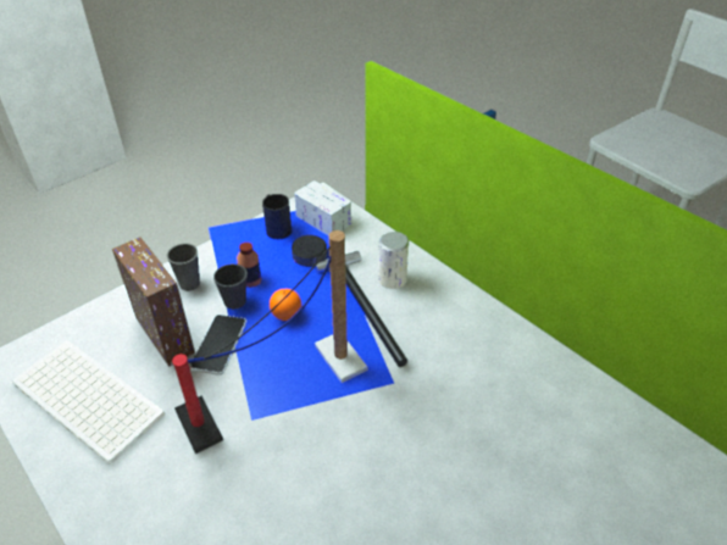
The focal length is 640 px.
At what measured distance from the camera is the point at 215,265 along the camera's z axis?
152.8 cm

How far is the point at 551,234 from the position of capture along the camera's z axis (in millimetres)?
1461

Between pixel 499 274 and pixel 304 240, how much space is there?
0.511 m

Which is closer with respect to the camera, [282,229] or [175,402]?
[175,402]

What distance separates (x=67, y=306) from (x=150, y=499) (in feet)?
4.968

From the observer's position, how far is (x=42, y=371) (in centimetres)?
127.7

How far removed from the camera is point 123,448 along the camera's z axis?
1.160 m

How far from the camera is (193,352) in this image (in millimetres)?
1329

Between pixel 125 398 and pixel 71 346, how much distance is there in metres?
0.195

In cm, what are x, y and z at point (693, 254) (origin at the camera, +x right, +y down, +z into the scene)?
(61.5, -3.5, 122.0)

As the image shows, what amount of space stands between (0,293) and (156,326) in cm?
158.0

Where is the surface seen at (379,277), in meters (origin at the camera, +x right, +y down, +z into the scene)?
(0.037, 0.011, 1.465)

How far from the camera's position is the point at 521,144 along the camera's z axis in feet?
4.596

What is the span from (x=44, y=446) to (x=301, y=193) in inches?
31.52

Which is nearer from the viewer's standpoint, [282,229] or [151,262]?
[151,262]

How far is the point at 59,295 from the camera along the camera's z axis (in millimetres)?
2437

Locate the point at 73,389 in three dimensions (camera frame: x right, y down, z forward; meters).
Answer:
(-0.564, 0.228, 1.248)

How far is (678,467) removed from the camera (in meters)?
1.155

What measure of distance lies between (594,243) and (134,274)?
941 mm

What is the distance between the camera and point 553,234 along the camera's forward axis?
1458mm
